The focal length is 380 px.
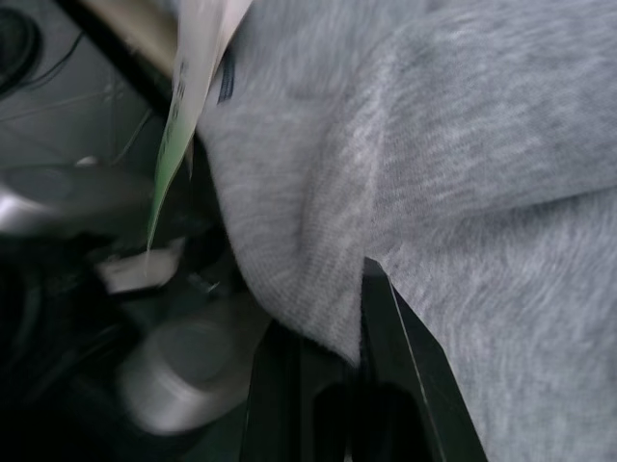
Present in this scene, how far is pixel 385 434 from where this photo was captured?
0.061 m

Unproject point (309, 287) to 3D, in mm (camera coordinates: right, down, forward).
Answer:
(1, 10, 67)

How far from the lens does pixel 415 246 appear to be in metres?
0.096

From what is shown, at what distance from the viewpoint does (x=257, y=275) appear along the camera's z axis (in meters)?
0.069

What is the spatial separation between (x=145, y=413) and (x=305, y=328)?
1.017 ft

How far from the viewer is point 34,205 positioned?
0.376 metres

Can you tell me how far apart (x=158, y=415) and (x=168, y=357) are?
4.7 cm

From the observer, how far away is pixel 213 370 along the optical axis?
13.37 inches

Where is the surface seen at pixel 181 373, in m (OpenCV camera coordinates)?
(-0.108, 0.127, 0.335)

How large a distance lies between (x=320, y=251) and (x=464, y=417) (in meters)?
0.035

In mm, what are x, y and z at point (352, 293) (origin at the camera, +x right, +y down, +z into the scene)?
(9, 11, 67)

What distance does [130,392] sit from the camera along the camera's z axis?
1.087 ft

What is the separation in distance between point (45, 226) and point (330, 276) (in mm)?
413

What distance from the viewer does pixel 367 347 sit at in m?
0.063

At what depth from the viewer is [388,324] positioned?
0.066 meters

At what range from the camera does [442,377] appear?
0.062 m
